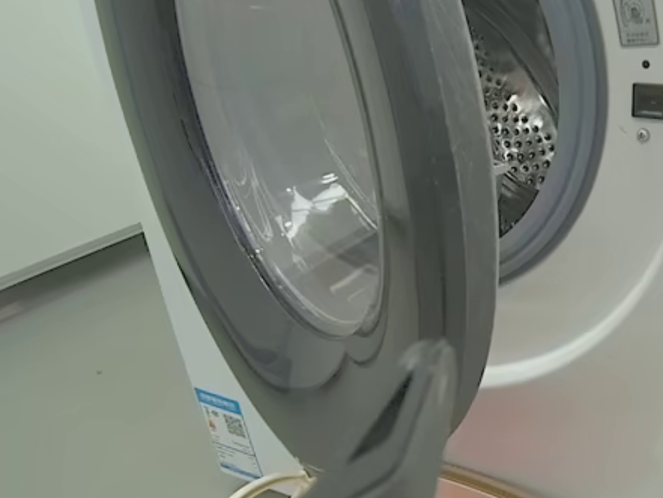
The estimated distance from the point at <63, 277> to the grey gasket seen at <585, 41> is 137 centimetres.
The grey gasket seen at <585, 41> lies at roughly 43 centimetres from the camera.
From the lens, the point at <301, 191> is about 60 centimetres away.
In the real scene, the point at <301, 191> and the point at <50, 226> are separated by 84 centimetres, point to point.
Looking through the camera, the point at <63, 277> is about 164 centimetres away.
The camera is separated from the point at <50, 226> by 134 centimetres.
The estimated depth of the point at <208, 224> from the camera is 63 centimetres.
Of the point at <59, 325> and the point at <447, 32>, the more distant from the viewpoint is the point at <59, 325>.
